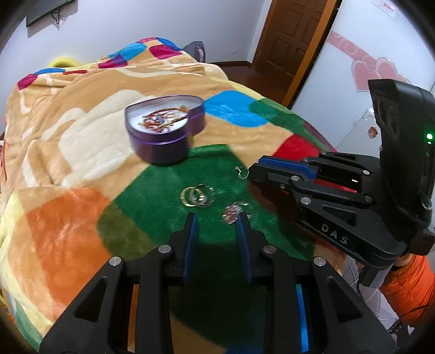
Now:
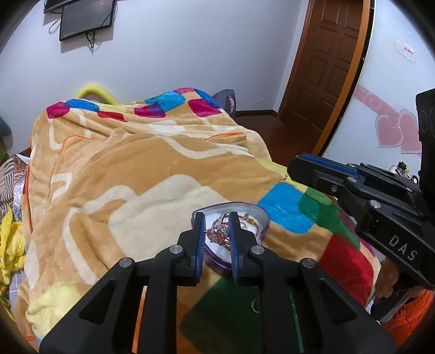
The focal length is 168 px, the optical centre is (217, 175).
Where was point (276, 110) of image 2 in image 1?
[250, 61]
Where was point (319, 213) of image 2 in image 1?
[277, 117]
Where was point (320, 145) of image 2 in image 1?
[293, 89]
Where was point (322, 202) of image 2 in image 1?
[282, 111]
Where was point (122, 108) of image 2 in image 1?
[87, 66]
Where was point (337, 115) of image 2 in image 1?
[309, 60]
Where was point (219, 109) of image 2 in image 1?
[180, 51]
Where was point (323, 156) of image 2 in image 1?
[298, 99]
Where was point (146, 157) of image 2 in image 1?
[97, 83]
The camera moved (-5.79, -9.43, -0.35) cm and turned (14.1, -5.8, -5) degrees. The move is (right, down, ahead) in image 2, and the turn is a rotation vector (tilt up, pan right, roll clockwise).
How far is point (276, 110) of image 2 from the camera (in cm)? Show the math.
Match in image 1: (250, 61)
Lens distortion: too large to triangulate
Depth by eye ≈ 203.5 cm
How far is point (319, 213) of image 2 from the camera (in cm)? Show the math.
Match in image 1: (277, 117)
Lens distortion: too large to triangulate
Depth by eye ≈ 26.1 cm
